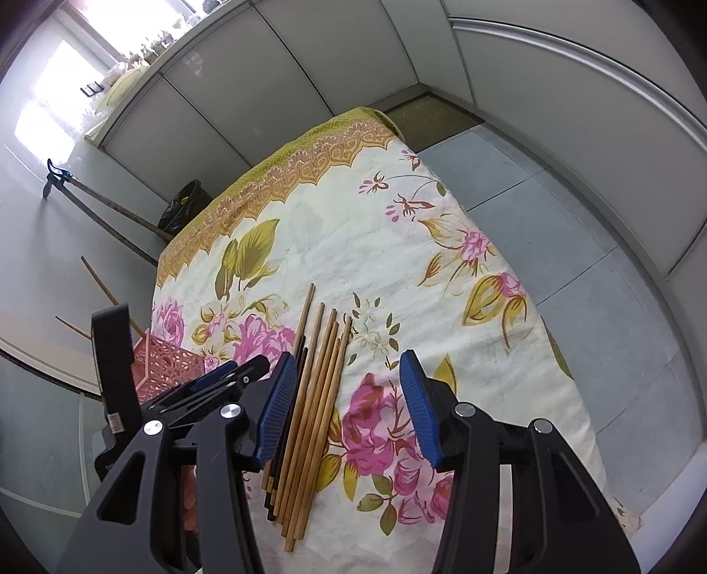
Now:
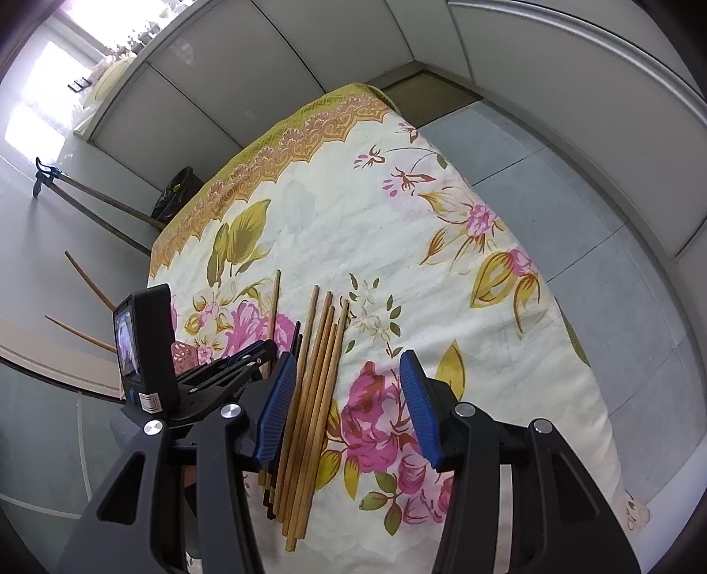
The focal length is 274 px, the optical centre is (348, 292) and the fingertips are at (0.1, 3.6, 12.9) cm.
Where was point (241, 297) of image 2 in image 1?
[249, 311]
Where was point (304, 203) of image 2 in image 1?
[311, 224]
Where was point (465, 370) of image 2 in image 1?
[456, 381]
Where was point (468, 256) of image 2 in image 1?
[461, 279]
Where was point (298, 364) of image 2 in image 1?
[303, 374]
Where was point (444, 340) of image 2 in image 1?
[438, 354]
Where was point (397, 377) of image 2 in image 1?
[394, 386]
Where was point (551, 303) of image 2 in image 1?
[536, 322]
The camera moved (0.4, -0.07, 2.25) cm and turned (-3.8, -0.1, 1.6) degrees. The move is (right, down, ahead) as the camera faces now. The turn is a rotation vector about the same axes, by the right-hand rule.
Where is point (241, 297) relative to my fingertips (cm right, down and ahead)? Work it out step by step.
Same point in image 1: (249, 311)
Lens distortion: small
Corrected for the turn = (249, 311) rotated by (3.8, 0.1, -1.6) degrees = (250, 296)
Disparity in x = 250 - 241 = 9 px, too small to triangulate
Estimated depth: about 32.9 cm
Right of the camera: about -13.5 cm
Down from the camera: about 0.6 cm
From the fingertips = (right, down, depth) - fingertips = (-13.5, 0.6, 32.9) - (0.1, 3.6, 12.9) = (-13.6, -3.0, 20.0) cm
Is that point where the fingertips would close? no
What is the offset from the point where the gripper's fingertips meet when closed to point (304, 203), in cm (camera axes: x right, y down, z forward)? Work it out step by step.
Same point in image 1: (311, 224)
Lens distortion: small
Corrected for the turn = (311, 224) rotated by (3.8, 0.1, -1.6) degrees = (309, 205)
Disparity in x = 309 - 304 = 5 px, too small to triangulate
Estimated depth: about 33.5 cm
Right of the camera: about -5.6 cm
Down from the camera: about -11.5 cm
From the fingertips = (right, down, depth) - fingertips = (-5.6, -11.5, 33.5) - (0.1, 3.6, 12.9) = (-5.7, -15.1, 20.6) cm
Is that point where the fingertips would close? no
